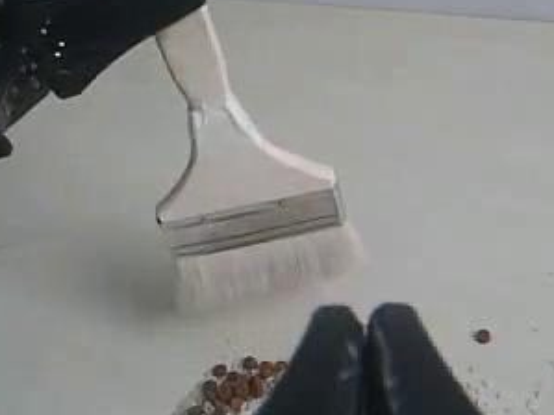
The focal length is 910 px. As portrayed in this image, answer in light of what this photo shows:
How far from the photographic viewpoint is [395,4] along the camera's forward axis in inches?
30.50

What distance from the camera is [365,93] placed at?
696 millimetres

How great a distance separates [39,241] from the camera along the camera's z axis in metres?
0.66

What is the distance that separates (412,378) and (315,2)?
2.462 ft

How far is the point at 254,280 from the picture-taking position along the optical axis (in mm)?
531

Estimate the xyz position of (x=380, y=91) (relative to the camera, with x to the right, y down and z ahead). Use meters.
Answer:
(0.079, -0.089, 0.693)

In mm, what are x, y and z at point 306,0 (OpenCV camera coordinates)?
(26, -188, 821)

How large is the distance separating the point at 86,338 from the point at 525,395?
265 millimetres

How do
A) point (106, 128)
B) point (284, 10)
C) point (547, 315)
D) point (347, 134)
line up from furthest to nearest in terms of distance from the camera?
point (284, 10) > point (106, 128) > point (347, 134) > point (547, 315)

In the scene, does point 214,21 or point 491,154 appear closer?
point 491,154

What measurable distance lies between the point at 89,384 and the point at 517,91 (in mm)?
351

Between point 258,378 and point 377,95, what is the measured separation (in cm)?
26.3

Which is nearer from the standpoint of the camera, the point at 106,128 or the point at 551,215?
the point at 551,215

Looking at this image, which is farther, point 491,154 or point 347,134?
point 347,134

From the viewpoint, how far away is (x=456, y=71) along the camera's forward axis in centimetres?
68.9

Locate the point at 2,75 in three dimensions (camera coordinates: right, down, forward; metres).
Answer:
(-0.113, -0.055, 0.388)

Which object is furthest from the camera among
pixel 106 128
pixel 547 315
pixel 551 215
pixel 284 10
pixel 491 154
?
pixel 284 10

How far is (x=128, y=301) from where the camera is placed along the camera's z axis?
0.59 m

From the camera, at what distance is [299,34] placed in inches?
31.00

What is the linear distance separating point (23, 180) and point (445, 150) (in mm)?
325

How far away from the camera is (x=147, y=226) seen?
642mm

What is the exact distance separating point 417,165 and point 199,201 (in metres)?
0.20

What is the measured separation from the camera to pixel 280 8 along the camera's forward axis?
2.732ft
